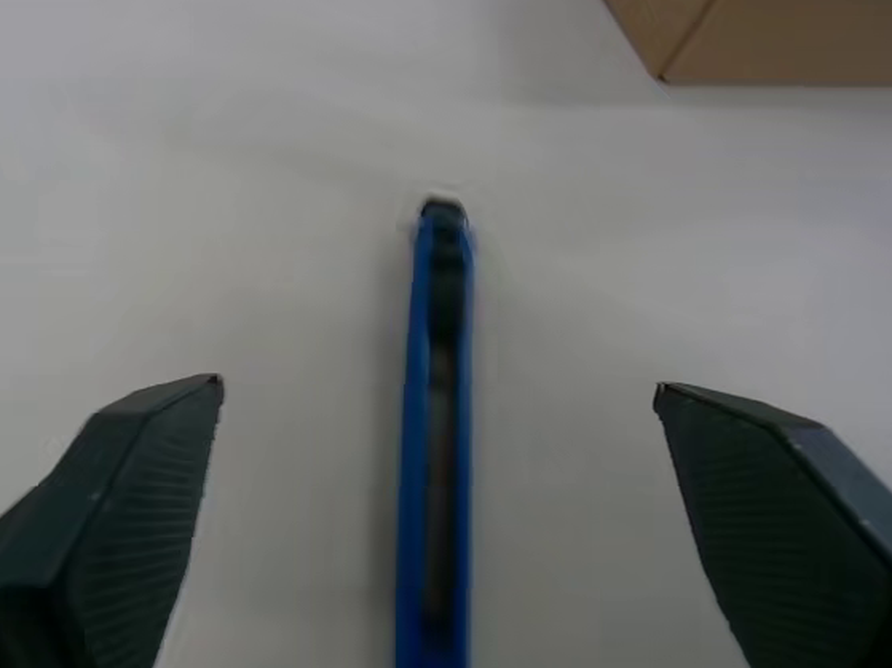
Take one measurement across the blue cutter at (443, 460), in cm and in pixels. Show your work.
True size ~ 1.4 cm
Edges: (401, 460), (469, 461)
Apparent size = sqrt((469 - 401)**2 + (461 - 460)**2) = 68 px
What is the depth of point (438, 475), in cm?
12.8
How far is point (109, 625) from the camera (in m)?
0.064
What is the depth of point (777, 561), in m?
0.069
